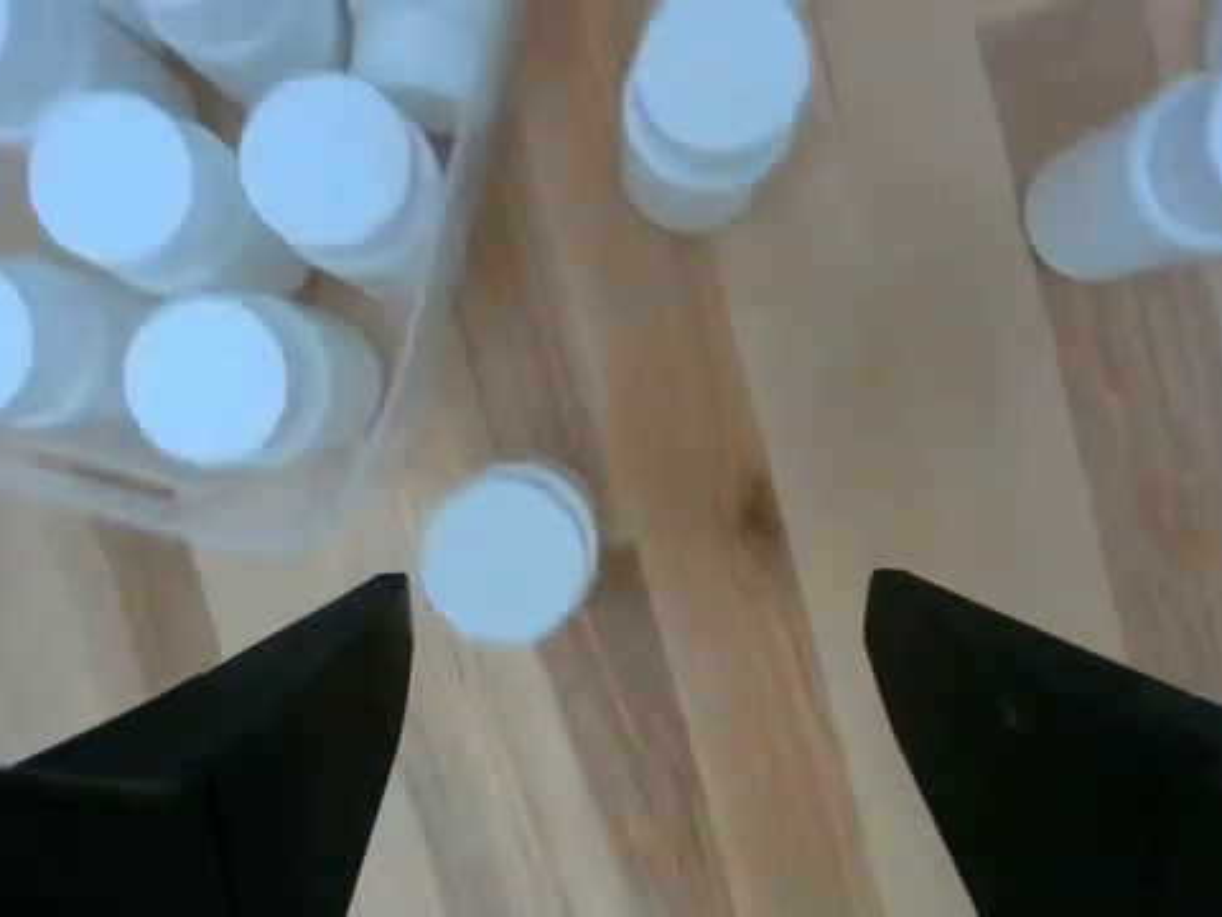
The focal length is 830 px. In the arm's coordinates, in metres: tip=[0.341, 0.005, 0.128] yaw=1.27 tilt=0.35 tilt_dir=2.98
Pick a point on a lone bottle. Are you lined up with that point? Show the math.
Lone bottle: pixel (510, 546)
Where the gripper would land: (635, 531)
Error right in the picture ≈ -0.027 m
Error up in the picture ≈ 0.002 m
Picture right, in the arm's axes = (cos(yaw), sin(yaw)) = (cos(1.27), sin(1.27)) = (0.296, 0.955)
Picture up, in the arm's axes = (-sin(yaw), cos(yaw)) = (-0.955, 0.296)
Move = error right × picture right + error up × picture up = -0.027 × (0.296, 0.955) + 0.002 × (-0.955, 0.296) = (-0.010, -0.025) m
New position = tip + move = (0.341, 0.005) + (-0.010, -0.025) = (0.331, -0.020) m
Length of the move = √((-0.010)² + (-0.025)²) = 0.027 m
Lined up (within 0.02 m)? 0.027 ≥ 0.02, so no
